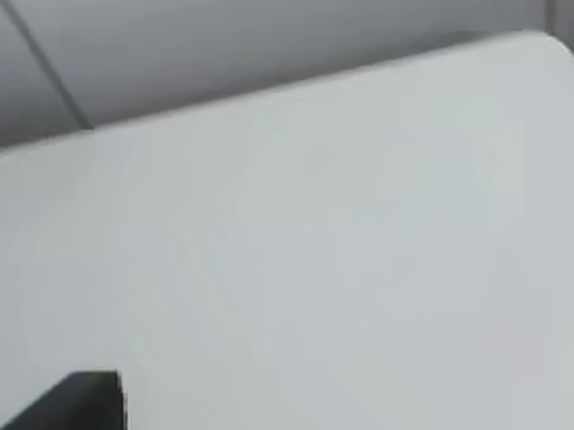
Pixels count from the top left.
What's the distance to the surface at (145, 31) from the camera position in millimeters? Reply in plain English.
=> That's 648 millimetres.
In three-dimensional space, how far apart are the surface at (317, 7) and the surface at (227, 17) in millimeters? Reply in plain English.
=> I'd say 57 millimetres.
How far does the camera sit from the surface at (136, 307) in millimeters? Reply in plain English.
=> Around 639 millimetres.
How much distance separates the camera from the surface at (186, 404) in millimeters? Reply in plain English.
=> Close to 607 millimetres.
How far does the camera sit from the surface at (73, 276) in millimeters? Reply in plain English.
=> The surface at (73, 276) sits about 654 millimetres away.
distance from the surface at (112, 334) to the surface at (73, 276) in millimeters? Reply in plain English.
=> Close to 47 millimetres.
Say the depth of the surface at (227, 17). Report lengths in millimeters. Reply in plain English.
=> About 649 millimetres.
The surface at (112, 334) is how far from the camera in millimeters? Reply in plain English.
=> I'd say 633 millimetres.
